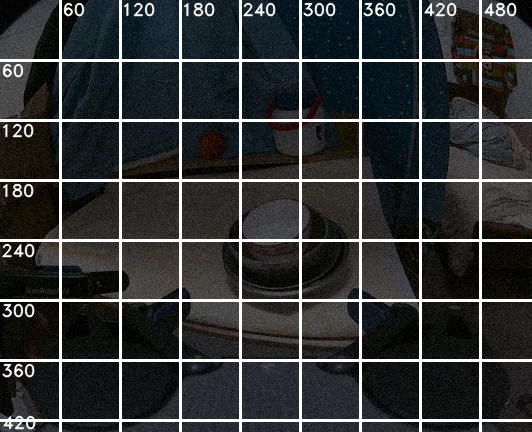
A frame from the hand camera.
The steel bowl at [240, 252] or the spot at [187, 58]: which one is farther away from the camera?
Of the pair the steel bowl at [240, 252] and the spot at [187, 58], the one farther out is the spot at [187, 58].

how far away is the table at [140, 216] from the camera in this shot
The camera is separated from the table at [140, 216] by 484 millimeters.

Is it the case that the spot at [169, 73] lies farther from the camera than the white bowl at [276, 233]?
yes

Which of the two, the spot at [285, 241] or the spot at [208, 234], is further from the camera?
Of the spot at [285, 241] and the spot at [208, 234], the camera is farther from the spot at [208, 234].

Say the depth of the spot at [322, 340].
Along the camera's viewing axis, the spot at [322, 340] is 221 millimeters out.

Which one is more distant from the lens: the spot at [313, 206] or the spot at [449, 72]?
Depth comparison of the spot at [313, 206] and the spot at [449, 72]: the farther is the spot at [449, 72].

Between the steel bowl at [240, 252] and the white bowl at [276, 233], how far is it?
The white bowl at [276, 233] and the steel bowl at [240, 252] sit about 47 millimeters from each other.

